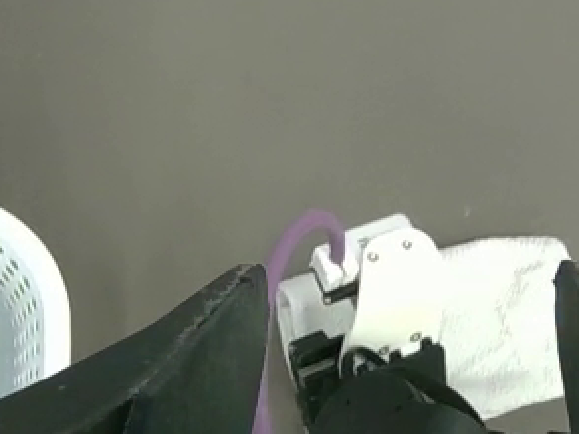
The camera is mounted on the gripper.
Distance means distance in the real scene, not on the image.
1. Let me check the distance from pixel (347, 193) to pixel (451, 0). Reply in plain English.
Approximately 22 cm.
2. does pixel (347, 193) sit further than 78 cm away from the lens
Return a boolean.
false
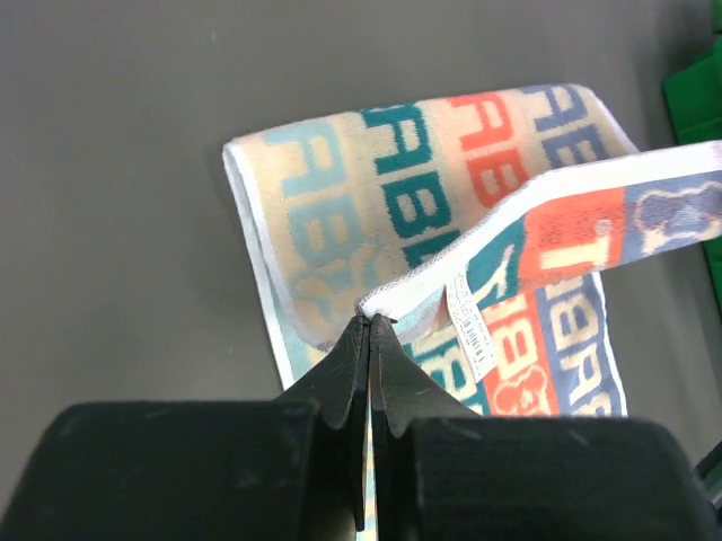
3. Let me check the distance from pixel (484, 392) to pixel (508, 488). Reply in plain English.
Approximately 28 cm.
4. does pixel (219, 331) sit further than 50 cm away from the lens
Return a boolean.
false
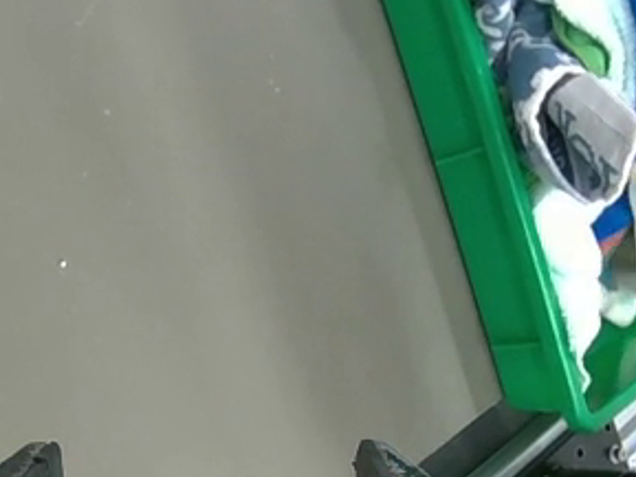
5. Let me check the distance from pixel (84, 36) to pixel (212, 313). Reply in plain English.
Approximately 15 cm.
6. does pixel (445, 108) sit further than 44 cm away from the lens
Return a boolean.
true
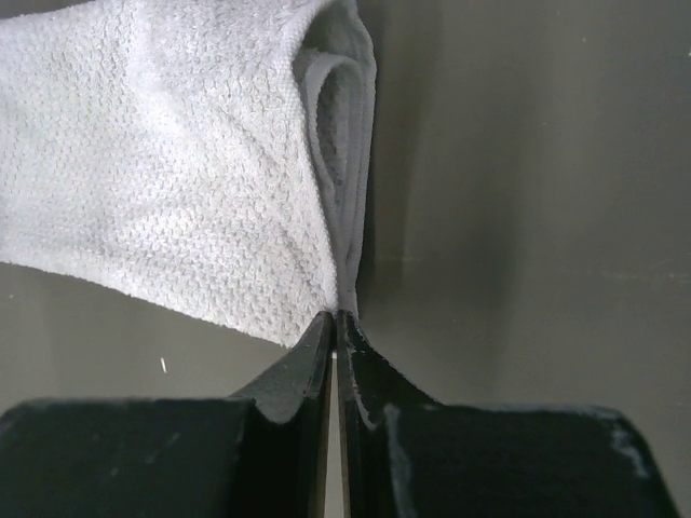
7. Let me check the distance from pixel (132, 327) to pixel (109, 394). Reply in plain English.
Approximately 5 cm.
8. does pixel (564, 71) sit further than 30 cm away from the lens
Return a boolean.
false
